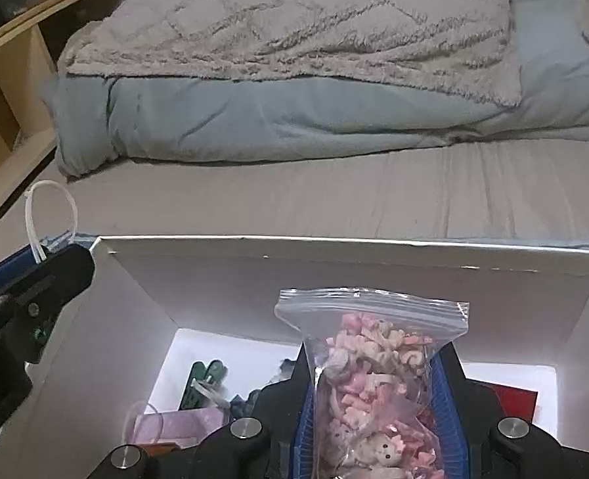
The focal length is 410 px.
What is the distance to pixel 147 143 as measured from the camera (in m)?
0.572

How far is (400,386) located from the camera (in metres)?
0.106

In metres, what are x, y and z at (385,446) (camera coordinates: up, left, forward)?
(-0.055, -0.022, 0.095)

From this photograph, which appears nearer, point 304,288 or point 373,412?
point 373,412

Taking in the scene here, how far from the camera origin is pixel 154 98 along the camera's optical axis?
547mm

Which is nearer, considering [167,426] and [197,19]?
[167,426]

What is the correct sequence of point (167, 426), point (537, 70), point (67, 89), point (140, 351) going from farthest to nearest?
point (67, 89)
point (537, 70)
point (140, 351)
point (167, 426)

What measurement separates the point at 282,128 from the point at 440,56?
21.7 centimetres

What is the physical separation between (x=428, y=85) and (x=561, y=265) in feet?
1.134

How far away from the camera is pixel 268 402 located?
8.8 cm

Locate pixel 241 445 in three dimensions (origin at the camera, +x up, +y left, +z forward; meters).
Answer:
(-0.040, 0.012, 0.072)

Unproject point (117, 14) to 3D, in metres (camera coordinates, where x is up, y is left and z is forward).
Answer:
(0.384, 0.330, 0.584)

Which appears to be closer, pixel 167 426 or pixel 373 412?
pixel 373 412

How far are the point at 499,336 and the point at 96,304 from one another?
26.2 centimetres

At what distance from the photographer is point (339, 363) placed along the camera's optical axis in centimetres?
10.8

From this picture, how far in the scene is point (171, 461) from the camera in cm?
7.2

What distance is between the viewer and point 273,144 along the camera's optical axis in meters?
0.517

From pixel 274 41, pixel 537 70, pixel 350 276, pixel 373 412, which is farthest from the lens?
pixel 274 41

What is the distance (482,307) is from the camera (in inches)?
7.52

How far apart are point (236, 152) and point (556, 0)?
532 millimetres

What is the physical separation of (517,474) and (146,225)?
0.501 metres

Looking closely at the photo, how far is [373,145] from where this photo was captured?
1.580 ft

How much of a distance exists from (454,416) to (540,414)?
0.587 ft
